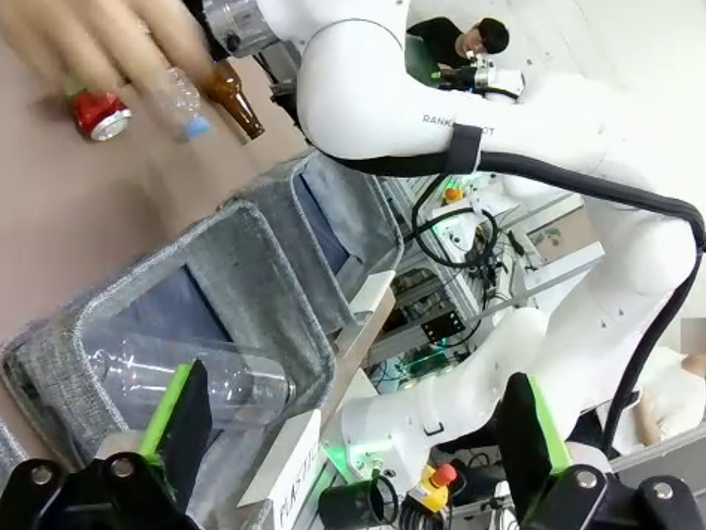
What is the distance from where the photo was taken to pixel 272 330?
1.940 ft

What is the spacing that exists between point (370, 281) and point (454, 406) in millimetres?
252

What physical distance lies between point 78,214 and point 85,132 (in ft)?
0.32

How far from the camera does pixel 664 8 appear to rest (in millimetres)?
3074

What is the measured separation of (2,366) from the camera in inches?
13.89

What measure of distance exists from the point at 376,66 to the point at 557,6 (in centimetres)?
366.2

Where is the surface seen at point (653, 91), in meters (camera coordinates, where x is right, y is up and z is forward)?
(2.148, 1.204, 3.307)

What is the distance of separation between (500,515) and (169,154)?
39.29 inches

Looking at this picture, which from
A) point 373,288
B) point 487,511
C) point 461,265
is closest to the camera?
point 373,288

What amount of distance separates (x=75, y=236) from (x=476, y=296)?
1797 mm

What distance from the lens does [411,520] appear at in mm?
957

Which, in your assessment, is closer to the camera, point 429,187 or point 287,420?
point 287,420

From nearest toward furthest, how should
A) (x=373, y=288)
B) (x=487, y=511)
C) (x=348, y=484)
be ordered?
(x=373, y=288)
(x=348, y=484)
(x=487, y=511)

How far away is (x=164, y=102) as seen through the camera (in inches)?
24.99

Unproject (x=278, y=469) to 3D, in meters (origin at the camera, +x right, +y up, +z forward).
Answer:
(-0.065, -0.184, 0.459)

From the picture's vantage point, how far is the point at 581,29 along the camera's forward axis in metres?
3.35

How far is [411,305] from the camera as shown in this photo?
215.9 centimetres

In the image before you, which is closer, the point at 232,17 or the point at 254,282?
the point at 232,17

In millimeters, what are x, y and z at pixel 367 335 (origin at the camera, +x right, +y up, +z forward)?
(25, -115, 881)

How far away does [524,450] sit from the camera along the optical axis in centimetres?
12.1

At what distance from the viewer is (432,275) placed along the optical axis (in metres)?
2.07

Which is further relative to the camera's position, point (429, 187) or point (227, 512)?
point (429, 187)

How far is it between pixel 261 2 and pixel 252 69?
51.6 centimetres
